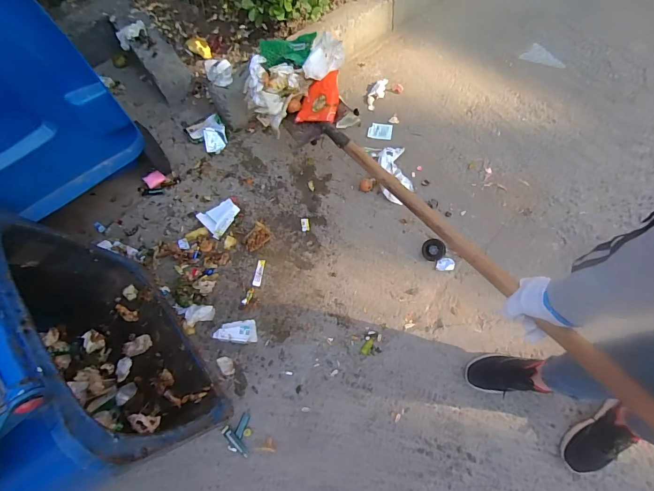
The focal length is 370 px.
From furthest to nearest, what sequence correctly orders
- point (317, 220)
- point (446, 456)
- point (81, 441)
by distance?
point (317, 220) → point (446, 456) → point (81, 441)

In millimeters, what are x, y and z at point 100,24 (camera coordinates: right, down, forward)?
(-900, -879, 1478)

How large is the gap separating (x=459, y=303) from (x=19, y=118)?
1225mm

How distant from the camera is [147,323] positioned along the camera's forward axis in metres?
1.137

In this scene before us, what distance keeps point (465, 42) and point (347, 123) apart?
2.018ft

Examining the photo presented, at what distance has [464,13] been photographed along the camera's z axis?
1528 millimetres

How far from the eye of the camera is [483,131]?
55.10 inches

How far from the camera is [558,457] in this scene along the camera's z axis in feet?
3.317

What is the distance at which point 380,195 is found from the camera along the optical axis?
1.309 metres

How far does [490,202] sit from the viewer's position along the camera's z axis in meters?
1.290

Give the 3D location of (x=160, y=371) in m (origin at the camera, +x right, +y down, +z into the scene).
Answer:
(-0.481, 0.364, 1.076)

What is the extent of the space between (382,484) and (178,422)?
57.5 centimetres

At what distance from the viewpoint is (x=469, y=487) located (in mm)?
992

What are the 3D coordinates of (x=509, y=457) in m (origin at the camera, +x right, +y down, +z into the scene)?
(0.497, 0.579, 1.015)

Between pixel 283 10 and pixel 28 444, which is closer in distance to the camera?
pixel 28 444

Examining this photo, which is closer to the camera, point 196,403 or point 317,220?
point 196,403

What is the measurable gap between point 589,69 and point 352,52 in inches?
36.78

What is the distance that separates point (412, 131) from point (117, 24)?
1211mm

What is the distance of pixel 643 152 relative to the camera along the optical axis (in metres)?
1.319

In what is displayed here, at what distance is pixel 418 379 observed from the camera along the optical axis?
109.3cm

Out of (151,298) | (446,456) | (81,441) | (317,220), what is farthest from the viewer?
(317,220)

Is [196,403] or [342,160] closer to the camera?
[196,403]

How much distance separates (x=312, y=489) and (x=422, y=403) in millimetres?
380
